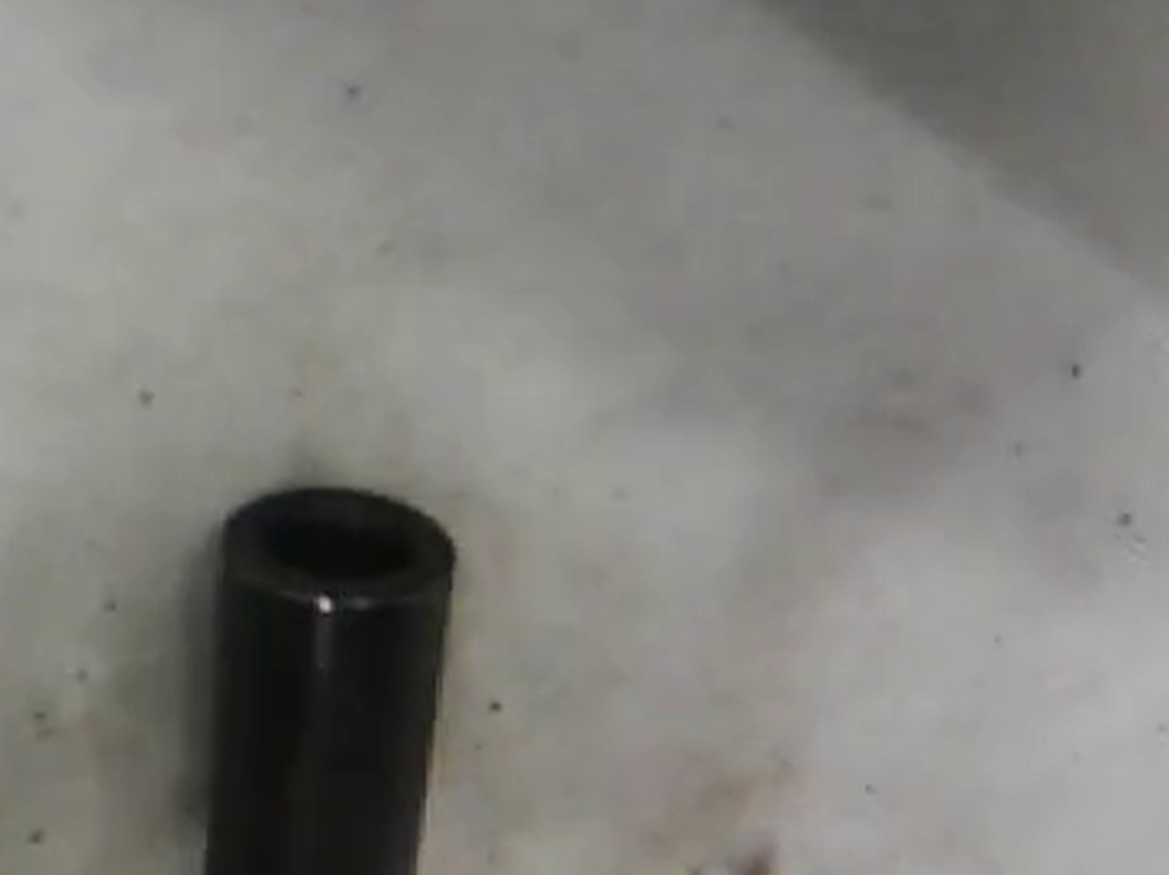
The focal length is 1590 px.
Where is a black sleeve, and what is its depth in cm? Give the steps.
Pixel: (327, 718)
Edge pixels: (211, 712), (433, 733)
Apparent span = sqrt((433 - 211)^2 + (733 - 712)^2) = 223 px
Actual span: about 1.8 cm
Depth = focal length * actual span / apparent span = 1590 * 1.8 / 223 = 12.8 cm
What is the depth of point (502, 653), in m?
0.145
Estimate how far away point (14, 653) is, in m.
0.129
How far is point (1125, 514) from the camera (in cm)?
16.2
